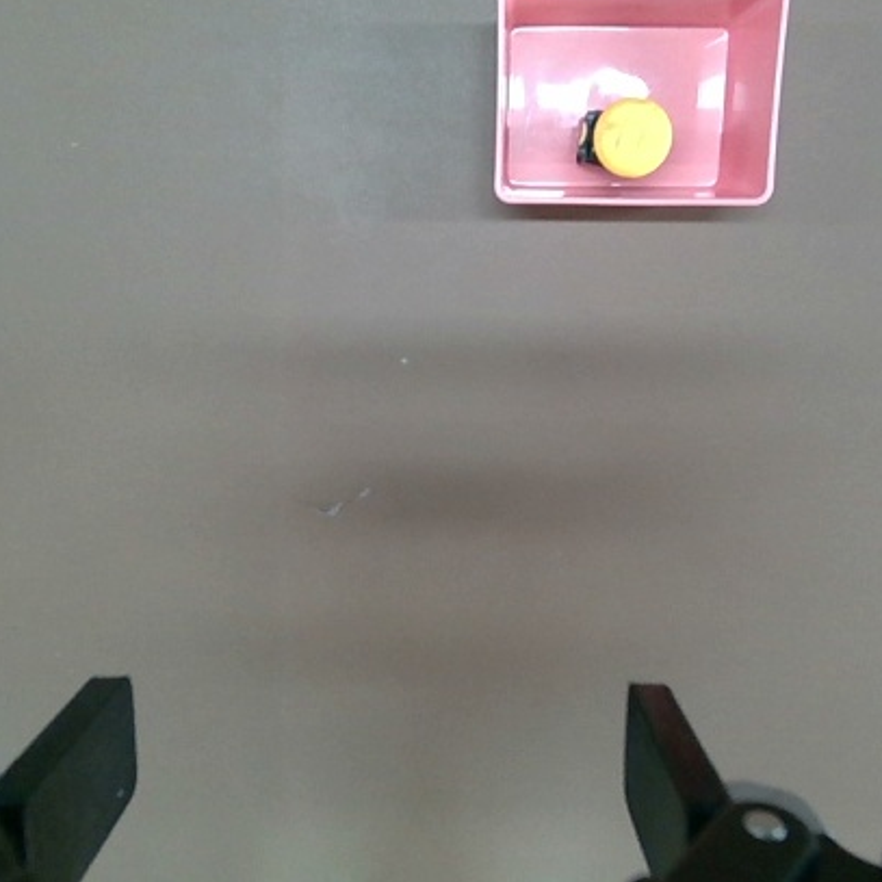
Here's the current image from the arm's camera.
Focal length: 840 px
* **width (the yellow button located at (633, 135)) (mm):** 38
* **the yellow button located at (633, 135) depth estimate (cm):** 42
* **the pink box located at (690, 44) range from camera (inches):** 19
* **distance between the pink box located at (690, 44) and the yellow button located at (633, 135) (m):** 0.11
